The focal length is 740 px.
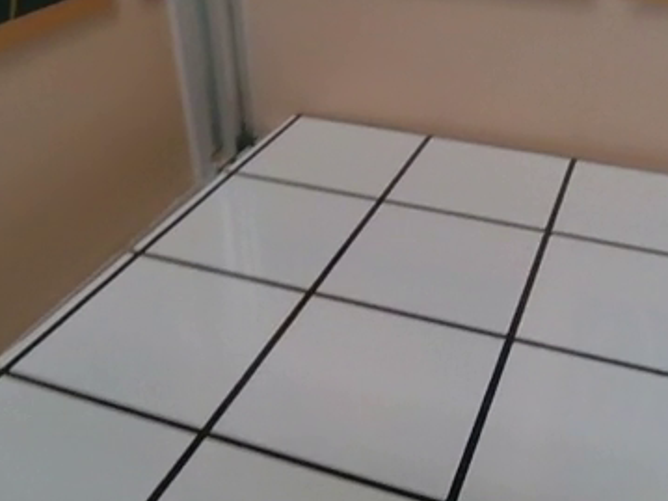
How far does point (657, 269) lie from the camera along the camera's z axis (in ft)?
1.229

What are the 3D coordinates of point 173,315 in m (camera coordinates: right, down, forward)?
(-0.076, 0.032, 0.355)

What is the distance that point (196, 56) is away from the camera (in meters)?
0.512

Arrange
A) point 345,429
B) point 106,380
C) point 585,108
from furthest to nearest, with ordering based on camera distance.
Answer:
point 585,108 > point 106,380 > point 345,429

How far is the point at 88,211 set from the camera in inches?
17.15

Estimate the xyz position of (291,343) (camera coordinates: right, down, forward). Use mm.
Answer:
(-19, 43, 334)

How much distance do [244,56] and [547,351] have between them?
0.326 m

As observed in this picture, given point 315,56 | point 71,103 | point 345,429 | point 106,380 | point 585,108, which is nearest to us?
point 345,429

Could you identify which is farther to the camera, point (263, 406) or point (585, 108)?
point (585, 108)

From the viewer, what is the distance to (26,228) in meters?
0.394

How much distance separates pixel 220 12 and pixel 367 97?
0.372 ft

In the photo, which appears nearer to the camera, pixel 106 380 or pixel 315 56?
pixel 106 380

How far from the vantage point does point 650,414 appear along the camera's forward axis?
287 millimetres

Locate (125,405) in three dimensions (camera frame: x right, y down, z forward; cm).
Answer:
(-8.5, 6.4, 30.5)

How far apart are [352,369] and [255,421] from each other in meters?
0.049

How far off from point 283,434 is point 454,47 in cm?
30.2

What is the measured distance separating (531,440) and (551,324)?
0.077 m

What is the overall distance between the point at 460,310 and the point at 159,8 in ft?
0.933

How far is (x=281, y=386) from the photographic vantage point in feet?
1.018

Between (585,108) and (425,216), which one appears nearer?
(425,216)

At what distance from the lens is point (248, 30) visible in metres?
0.536

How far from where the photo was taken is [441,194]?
44.8 cm

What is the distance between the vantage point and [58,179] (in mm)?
413
